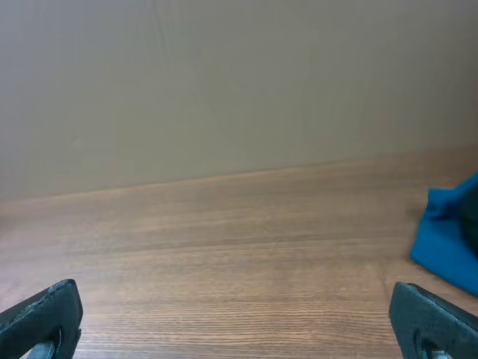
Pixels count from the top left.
Estimate how far the blue cloth at (441,253) sits to the left or right of the gripper tips. Report lengths in cm. Digits only. Positive means right. -> 21
The blue cloth at (441,253): still ahead of the fingertips after they advance 40 centimetres in the direction they face? -> no
